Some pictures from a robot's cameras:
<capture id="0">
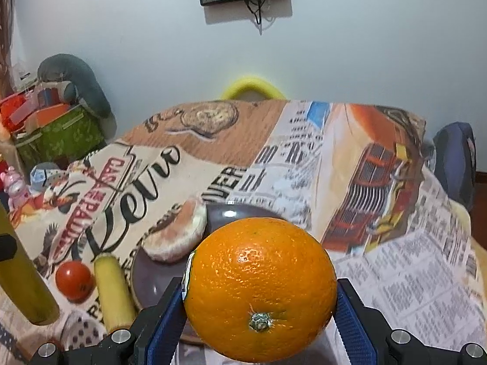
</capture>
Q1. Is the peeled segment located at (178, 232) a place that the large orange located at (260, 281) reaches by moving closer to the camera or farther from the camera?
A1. Farther

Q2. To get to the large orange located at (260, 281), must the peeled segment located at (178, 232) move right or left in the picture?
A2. Right

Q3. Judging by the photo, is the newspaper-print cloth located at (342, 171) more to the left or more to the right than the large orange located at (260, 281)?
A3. Right

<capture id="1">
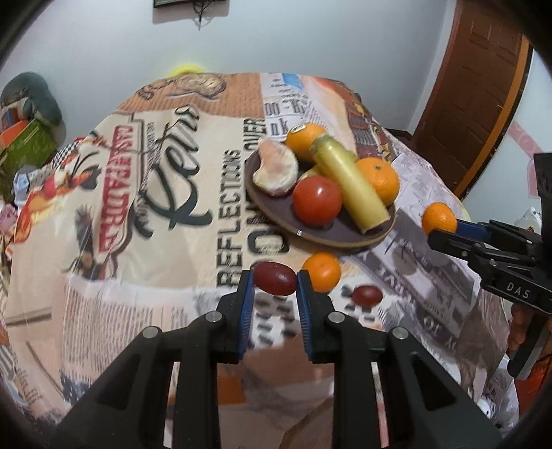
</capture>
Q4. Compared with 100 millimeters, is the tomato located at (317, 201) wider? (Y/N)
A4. N

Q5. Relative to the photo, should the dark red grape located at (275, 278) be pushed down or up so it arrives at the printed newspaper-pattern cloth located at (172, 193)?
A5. Up

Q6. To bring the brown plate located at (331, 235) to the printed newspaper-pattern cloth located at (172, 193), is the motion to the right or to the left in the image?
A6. Left

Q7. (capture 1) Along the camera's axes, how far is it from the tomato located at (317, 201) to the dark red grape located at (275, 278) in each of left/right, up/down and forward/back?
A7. 38 millimeters to the left, then 50 millimeters down, then 74 millimeters back

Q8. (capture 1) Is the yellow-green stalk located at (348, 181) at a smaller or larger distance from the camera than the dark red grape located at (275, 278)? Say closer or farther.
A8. Farther

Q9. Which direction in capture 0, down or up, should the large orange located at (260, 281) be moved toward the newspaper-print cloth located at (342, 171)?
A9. Up

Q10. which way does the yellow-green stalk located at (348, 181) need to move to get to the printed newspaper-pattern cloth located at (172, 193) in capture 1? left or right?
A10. Left

